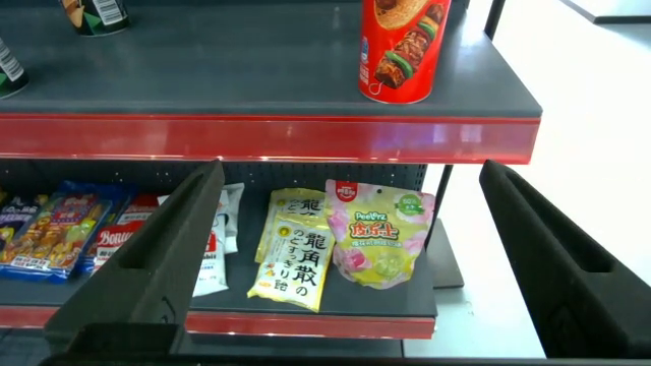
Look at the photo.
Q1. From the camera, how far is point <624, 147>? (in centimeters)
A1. Around 173.3 centimeters.

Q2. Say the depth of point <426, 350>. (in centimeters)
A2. Around 106.1 centimeters.

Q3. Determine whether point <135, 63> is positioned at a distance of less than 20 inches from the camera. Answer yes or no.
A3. Yes.

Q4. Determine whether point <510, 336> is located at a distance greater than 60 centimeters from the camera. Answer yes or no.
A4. Yes.

